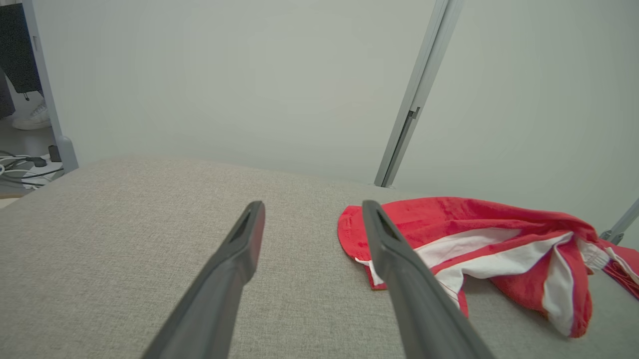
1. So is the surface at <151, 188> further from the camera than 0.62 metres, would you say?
No.
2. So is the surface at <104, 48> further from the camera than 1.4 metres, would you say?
No.
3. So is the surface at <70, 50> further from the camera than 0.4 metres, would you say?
Yes.
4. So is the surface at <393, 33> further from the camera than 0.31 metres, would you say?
Yes.
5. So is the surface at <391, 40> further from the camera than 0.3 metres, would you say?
Yes.
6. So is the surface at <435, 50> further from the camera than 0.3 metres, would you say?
Yes.
